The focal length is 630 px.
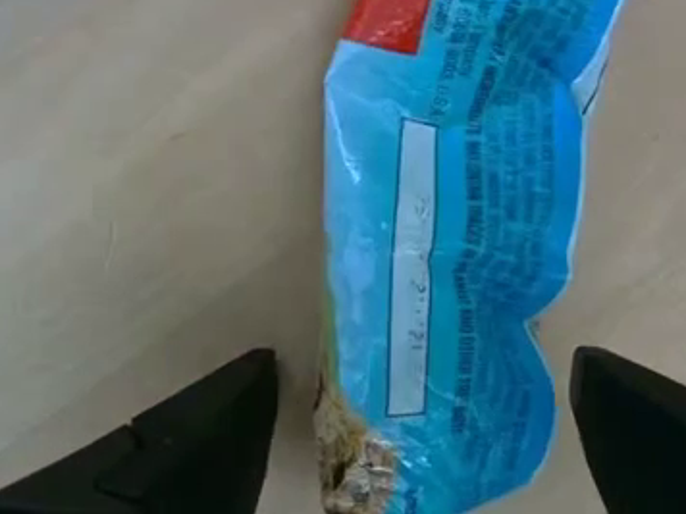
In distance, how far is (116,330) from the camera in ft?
0.339

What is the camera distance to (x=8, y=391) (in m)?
0.101

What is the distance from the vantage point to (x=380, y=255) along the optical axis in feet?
0.294

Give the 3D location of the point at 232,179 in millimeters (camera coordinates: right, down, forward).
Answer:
(-18, -13, 104)

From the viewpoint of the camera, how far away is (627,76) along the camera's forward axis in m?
0.118

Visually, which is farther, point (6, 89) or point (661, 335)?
point (661, 335)

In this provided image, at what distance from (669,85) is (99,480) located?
0.119 meters

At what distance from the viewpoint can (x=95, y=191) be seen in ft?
0.327

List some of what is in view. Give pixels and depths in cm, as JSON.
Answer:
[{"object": "blue granola bar", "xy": [474, 222], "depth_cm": 9.0}]

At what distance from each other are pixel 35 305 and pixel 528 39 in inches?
3.40

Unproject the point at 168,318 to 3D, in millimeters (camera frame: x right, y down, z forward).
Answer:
(-29, 10, 105)

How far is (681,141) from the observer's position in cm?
12.3

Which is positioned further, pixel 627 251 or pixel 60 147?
pixel 627 251

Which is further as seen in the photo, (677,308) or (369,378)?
(677,308)

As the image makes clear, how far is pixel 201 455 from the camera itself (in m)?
0.073

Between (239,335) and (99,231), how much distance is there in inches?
1.14

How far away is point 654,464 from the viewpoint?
0.252 feet

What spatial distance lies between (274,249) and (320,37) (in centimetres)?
3.6
